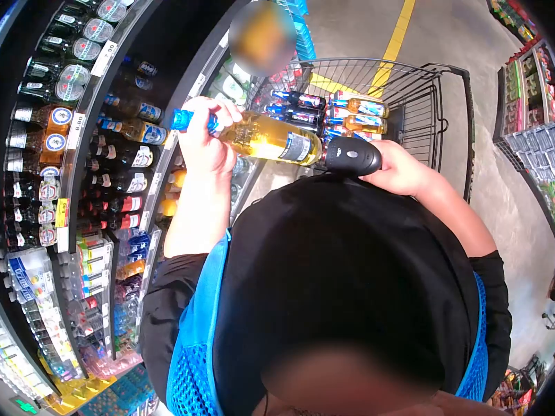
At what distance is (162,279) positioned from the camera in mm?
265

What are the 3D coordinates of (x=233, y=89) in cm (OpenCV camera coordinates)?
(-19.3, -53.6, 84.1)

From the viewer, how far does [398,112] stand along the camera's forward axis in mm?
717

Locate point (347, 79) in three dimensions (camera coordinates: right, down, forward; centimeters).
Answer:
(63.5, -114.0, 156.8)

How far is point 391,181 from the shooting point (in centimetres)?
29.7

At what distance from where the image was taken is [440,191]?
271mm

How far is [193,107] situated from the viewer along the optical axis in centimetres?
23.1

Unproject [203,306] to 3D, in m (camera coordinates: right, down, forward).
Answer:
(-0.079, 0.106, 0.203)

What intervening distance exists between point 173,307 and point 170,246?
0.169 m

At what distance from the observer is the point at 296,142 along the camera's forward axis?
1.147 ft

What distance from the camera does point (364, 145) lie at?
0.988 feet

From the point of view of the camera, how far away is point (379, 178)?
12.26 inches

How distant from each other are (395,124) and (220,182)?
0.783 metres

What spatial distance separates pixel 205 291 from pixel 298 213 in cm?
15.9

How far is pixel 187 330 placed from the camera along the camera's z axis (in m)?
0.181
